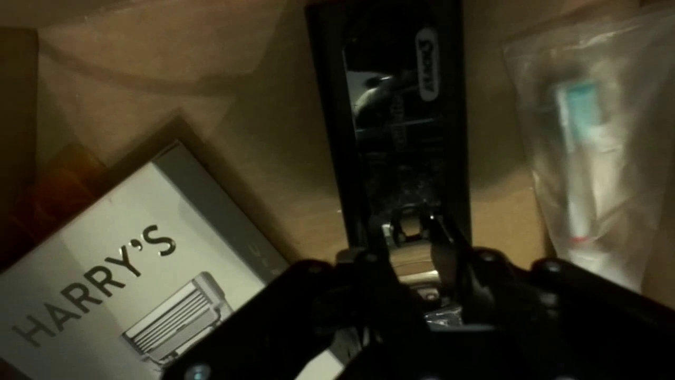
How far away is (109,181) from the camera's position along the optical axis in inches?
6.83

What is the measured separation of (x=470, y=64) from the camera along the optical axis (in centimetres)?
17.0

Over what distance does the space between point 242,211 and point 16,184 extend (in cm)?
9.1

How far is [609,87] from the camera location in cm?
15.6

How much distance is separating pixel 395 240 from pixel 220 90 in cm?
9.9

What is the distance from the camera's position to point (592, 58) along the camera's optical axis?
0.15 meters

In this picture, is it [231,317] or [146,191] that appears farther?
[146,191]

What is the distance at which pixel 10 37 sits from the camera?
0.452 feet

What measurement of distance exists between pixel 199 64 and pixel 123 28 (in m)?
0.03

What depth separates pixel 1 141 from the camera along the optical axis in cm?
14.6

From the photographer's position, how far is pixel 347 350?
195 millimetres

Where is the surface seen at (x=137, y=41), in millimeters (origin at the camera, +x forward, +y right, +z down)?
(155, -81, -61)

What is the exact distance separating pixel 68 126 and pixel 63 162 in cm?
1.6

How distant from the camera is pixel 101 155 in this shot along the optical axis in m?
0.17

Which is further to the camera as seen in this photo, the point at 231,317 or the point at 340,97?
the point at 340,97

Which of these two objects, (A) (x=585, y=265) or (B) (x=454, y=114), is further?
(A) (x=585, y=265)

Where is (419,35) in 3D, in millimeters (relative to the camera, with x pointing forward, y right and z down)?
(140, 29, -57)

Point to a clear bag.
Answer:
(633, 105)
